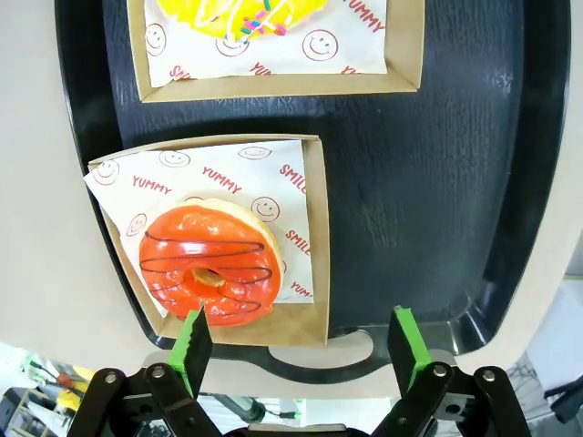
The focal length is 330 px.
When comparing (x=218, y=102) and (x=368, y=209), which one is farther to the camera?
(x=368, y=209)

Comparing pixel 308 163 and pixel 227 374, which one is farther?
pixel 227 374

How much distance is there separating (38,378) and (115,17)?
849mm

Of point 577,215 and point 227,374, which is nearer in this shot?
point 577,215

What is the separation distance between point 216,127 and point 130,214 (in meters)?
0.072

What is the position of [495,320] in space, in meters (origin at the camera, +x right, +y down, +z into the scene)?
(0.160, 0.075, 0.220)

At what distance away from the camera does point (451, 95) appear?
163 millimetres

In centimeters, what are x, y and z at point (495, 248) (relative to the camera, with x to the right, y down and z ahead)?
(14.7, 1.6, 20.9)

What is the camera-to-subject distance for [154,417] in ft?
0.273

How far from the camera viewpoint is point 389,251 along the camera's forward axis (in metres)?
0.218

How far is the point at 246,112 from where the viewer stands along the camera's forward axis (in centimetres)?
17.6

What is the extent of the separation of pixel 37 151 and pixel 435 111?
0.926ft

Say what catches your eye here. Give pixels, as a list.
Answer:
- red donut (209,272)

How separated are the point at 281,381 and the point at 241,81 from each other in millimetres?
279

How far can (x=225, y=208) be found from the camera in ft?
0.546

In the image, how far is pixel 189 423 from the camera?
70 mm

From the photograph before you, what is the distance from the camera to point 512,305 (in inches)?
9.65

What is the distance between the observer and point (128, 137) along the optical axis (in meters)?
0.187
